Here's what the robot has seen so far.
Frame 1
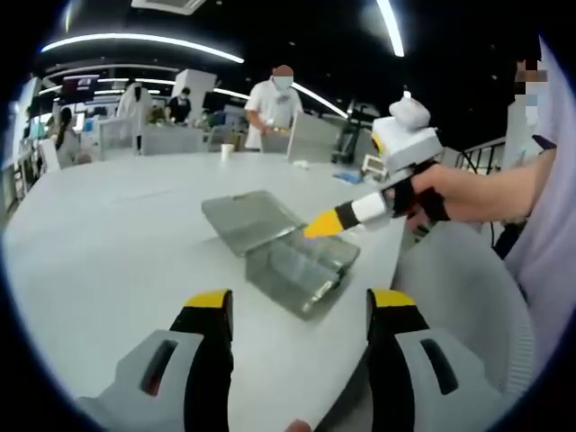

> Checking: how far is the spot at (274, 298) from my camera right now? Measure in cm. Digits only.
23.7
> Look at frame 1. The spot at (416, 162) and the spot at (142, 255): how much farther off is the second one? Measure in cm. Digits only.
6.5
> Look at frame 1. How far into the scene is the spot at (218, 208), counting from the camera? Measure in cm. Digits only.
30.1
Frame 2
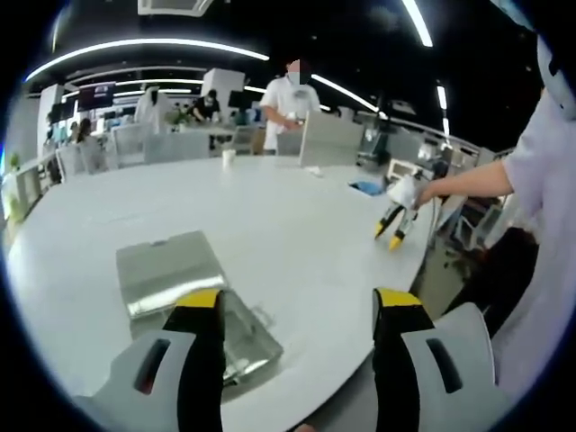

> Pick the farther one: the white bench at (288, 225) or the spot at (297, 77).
spot at (297, 77)
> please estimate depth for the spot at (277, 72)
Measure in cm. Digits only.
424.5
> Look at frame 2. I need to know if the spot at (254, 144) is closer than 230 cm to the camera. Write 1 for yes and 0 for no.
0
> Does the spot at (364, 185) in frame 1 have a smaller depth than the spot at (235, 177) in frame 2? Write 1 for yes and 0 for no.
0
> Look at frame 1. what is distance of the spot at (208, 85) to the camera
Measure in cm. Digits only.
442.0
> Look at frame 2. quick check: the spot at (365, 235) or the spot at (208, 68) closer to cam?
spot at (365, 235)
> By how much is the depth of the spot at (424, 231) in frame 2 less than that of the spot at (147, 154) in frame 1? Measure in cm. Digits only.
19.7
